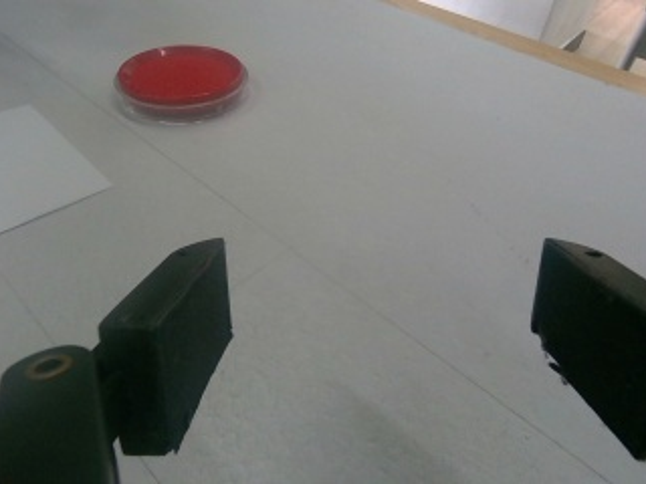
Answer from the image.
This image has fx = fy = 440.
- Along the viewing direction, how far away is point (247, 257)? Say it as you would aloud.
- Nineteen centimetres
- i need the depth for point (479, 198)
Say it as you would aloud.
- Twenty-three centimetres
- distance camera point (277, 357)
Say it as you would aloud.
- Sixteen centimetres
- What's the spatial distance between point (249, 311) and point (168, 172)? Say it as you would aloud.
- Ten centimetres
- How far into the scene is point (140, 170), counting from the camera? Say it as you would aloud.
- Twenty-three centimetres
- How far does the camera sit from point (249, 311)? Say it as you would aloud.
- Seventeen centimetres
